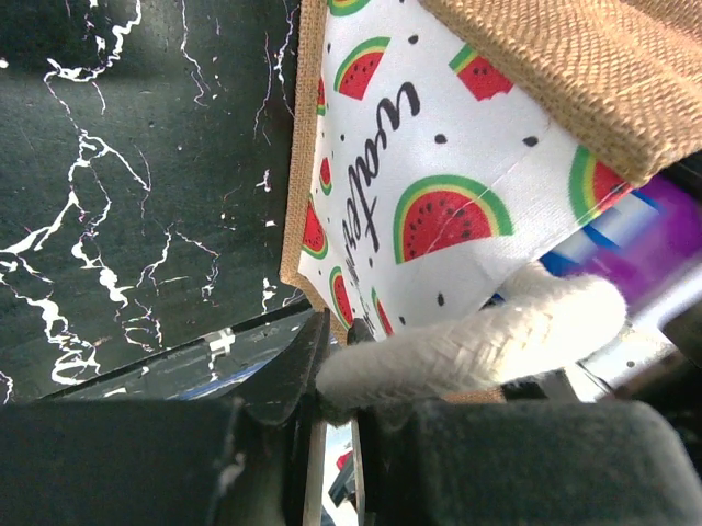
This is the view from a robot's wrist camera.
Does the camera see point (x=534, y=190) at a greater distance than point (x=197, y=491)?
Answer:
Yes.
Give the depth of point (x=30, y=25) relative to the camera. No need to be exact. Tell me briefly.
Answer:
Point (x=30, y=25) sits 141 mm from the camera.
I'm wondering how far point (x=324, y=127) is from point (x=534, y=190). No need to be exact. Answer in a sentence.
Answer:
The real-world distance between point (x=534, y=190) and point (x=324, y=127) is approximately 122 mm.
How far does point (x=324, y=127) lie from the point of view of this shot? No need to be exact. Tell me briefly.
Answer:
Along the camera's viewing axis, point (x=324, y=127) is 208 mm out.
How far from the camera would you say point (x=567, y=71) is? No need to be exact. Tell me briefly.
Answer:
From the lens, point (x=567, y=71) is about 106 mm away.
dist point (x=87, y=240) to point (x=309, y=332)? No need to be exact. Tell me briefly.
Answer:
Straight-line distance, point (x=87, y=240) to point (x=309, y=332): 153 mm.
What's the z-distance of point (x=87, y=240) from the camera? No need to be exact. Answer in a sentence.
Answer:
The distance from the camera to point (x=87, y=240) comes out to 210 mm.
Tell me how far into the scene point (x=309, y=332) sits, measured from the camera. No need to be exact. Tell me briefly.
Answer:
The range from the camera to point (x=309, y=332) is 117 mm.
